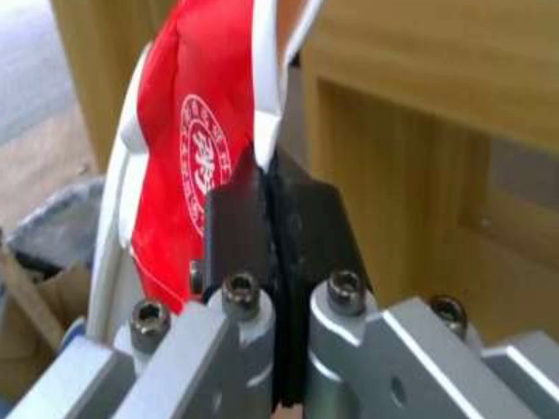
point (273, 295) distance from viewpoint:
0.098 m
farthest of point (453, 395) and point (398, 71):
point (398, 71)
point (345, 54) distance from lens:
0.365 m
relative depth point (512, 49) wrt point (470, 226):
-0.456 m
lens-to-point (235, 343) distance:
0.083 m
